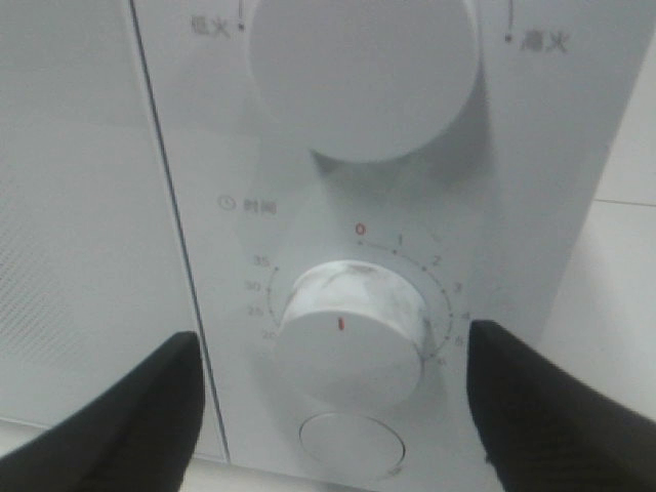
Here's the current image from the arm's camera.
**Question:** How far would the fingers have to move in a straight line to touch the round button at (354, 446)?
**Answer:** The round button at (354, 446) is 60 mm away.

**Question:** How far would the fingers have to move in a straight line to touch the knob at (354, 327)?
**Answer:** The knob at (354, 327) is 18 mm away.

